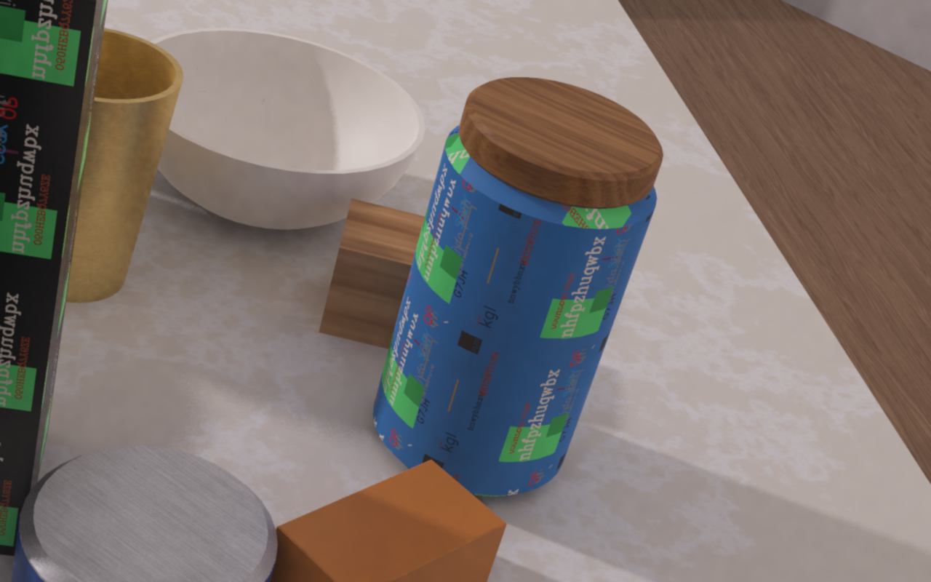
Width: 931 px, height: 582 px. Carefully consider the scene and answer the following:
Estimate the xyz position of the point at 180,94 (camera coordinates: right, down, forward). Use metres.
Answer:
(-0.144, -0.100, 0.799)

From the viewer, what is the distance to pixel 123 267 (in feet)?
2.228

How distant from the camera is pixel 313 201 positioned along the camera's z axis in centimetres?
71.9

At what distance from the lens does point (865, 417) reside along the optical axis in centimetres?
75.5

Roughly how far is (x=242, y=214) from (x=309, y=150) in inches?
3.96

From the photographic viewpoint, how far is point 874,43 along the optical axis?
3103 millimetres

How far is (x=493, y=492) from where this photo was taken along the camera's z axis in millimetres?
624

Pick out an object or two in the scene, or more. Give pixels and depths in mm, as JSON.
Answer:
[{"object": "cube", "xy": [371, 273], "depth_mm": 683}, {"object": "bowl", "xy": [283, 126], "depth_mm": 825}]

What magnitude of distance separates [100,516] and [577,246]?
0.622 feet

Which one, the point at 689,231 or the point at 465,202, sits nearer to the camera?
the point at 465,202

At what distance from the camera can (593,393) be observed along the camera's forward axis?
0.714 metres

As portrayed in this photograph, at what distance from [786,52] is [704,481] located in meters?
2.379

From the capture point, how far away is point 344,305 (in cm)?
69.2

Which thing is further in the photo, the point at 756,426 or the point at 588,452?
the point at 756,426

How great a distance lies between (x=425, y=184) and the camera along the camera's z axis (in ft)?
2.760

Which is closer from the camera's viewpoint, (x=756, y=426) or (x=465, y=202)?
(x=465, y=202)

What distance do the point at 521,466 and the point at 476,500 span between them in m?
0.046

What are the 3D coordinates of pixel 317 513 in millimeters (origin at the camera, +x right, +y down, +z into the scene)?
(-52, 78, 551)
